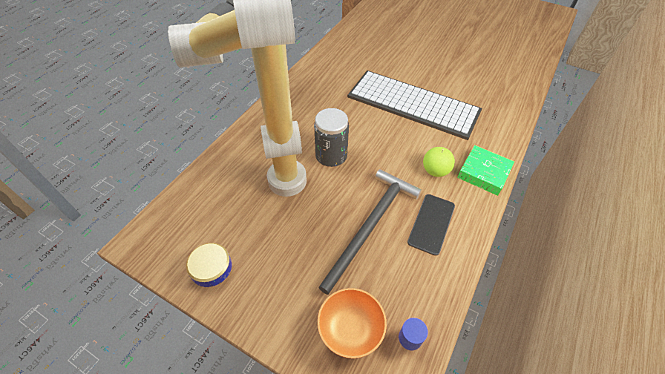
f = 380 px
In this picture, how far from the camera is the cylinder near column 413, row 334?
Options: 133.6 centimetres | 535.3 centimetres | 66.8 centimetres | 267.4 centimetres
66.8 centimetres
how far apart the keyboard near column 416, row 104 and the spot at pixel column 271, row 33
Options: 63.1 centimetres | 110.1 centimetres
63.1 centimetres
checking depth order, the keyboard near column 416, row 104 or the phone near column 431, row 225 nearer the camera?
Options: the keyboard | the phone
the phone
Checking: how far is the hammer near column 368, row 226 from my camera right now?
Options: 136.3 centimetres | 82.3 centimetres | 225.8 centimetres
82.3 centimetres
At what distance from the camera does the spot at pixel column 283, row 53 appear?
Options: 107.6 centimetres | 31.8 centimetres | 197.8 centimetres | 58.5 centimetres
58.5 centimetres
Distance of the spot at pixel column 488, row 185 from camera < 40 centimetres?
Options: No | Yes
No
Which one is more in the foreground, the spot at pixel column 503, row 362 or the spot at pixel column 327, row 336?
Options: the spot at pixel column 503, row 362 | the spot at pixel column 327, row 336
the spot at pixel column 327, row 336
